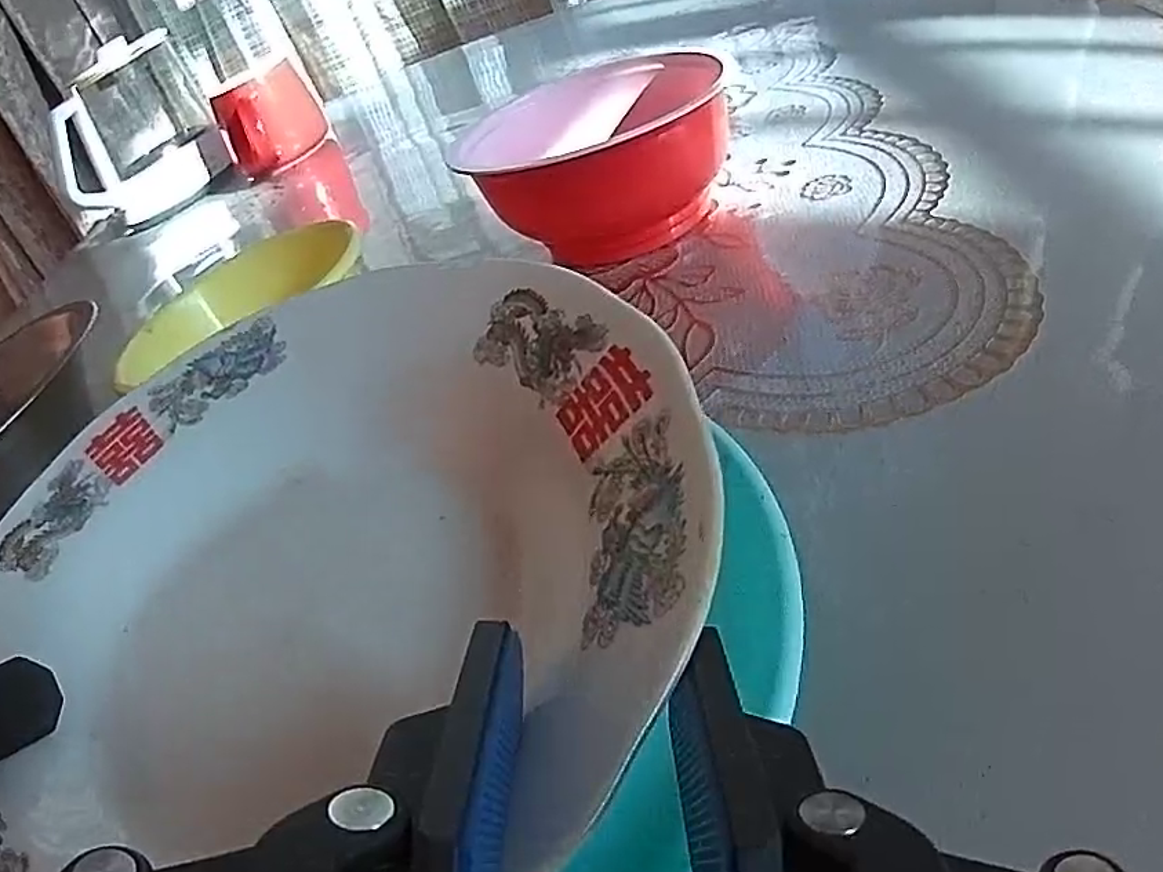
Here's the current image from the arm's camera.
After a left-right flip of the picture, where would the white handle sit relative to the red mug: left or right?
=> right
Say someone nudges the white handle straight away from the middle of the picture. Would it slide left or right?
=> left
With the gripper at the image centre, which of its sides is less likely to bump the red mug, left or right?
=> right
